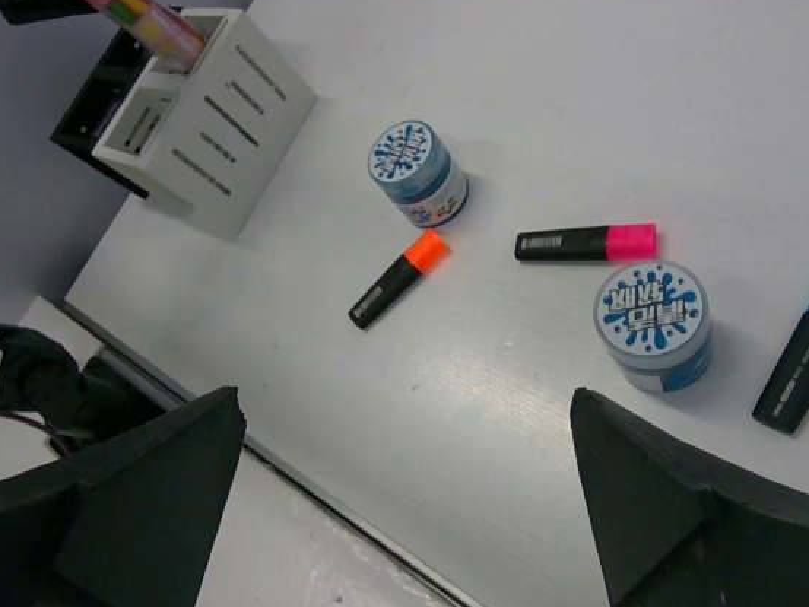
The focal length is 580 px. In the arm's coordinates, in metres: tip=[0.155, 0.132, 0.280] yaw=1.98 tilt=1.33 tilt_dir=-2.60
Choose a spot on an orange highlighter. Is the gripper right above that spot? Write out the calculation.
Orange highlighter: at (425, 251)
Spot straight below the gripper: (611, 511)
Offset right in the image ≈ -0.125 m
Offset up in the image ≈ 0.217 m
Image right, in the arm's axes = (cos(yaw), sin(yaw)) = (cos(1.98), sin(1.98)) = (-0.398, 0.917)
Image up, in the arm's axes = (-sin(yaw), cos(yaw)) = (-0.917, -0.398)
Move = offset right · image right + offset up · image up = -0.125 · (-0.398, 0.917) + 0.217 · (-0.917, -0.398) = (-0.149, -0.201) m
Target = tip + move = (0.155, 0.132) + (-0.149, -0.201) = (0.006, -0.069) m
Distance to move = √((-0.149)² + (-0.201)²) = 0.250 m
Lined up (within 0.02 m)? 0.250 ≥ 0.02, so no
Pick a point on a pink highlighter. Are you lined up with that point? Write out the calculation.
Pink highlighter: at (616, 242)
Spot straight below the gripper: (611, 511)
Offset right in the image ≈ 0.030 m
Offset up in the image ≈ 0.182 m
Image right, in the arm's axes = (cos(yaw), sin(yaw)) = (cos(1.98), sin(1.98)) = (-0.398, 0.917)
Image up, in the arm's axes = (-sin(yaw), cos(yaw)) = (-0.917, -0.398)
Move = offset right · image right + offset up · image up = 0.030 · (-0.398, 0.917) + 0.182 · (-0.917, -0.398) = (-0.179, -0.045) m
Target = tip + move = (0.155, 0.132) + (-0.179, -0.045) = (-0.024, 0.087) m
Distance to move = √((-0.179)² + (-0.045)²) = 0.185 m
Lined up (within 0.02 m)? 0.185 ≥ 0.02, so no
